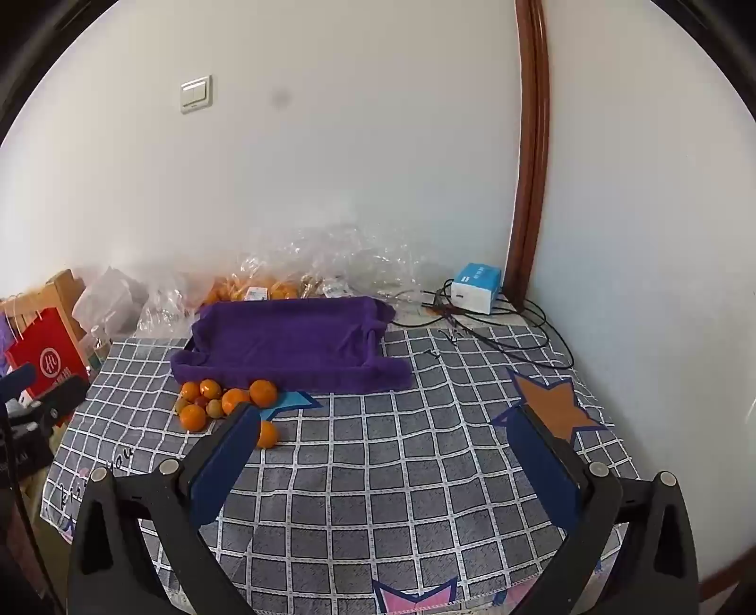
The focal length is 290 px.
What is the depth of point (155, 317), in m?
0.483
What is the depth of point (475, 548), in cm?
21.4
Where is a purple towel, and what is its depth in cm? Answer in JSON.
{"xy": [300, 344], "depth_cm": 48.8}
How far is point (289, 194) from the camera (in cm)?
59.7
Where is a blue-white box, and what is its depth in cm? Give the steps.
Position in the image: (476, 285)
Opposite edges: (452, 281), (498, 292)
Apparent span = sqrt((498 - 452)^2 + (292 - 281)^2) = 47 px
True span: about 9.9 cm
Depth = focal length * true span / apparent span = 290 * 9.9 / 47 = 61.1 cm
